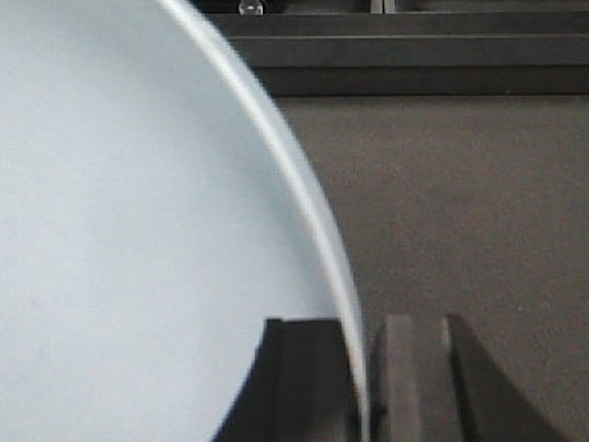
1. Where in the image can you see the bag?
not in view
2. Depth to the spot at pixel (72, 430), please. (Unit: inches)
5.8 inches
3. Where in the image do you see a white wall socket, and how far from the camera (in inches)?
not found
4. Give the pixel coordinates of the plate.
(72, 251)
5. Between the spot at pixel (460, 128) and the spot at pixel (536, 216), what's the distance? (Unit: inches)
9.3 inches
